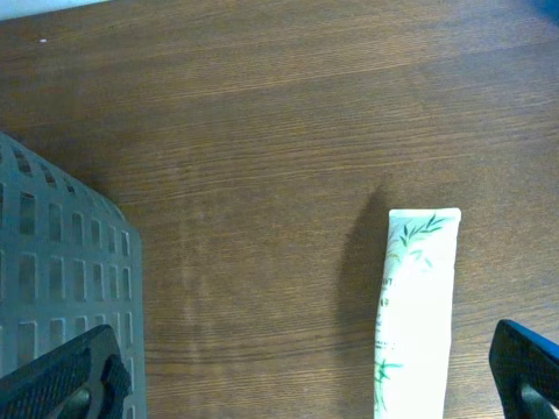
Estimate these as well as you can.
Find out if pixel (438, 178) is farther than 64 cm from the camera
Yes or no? no
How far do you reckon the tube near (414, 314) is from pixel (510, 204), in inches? Close to 5.7 in.
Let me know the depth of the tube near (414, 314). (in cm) The tube near (414, 314) sits about 28.9 cm away.
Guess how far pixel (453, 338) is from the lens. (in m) It's roughly 0.317 m from the lens.
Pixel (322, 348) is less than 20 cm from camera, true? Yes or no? no
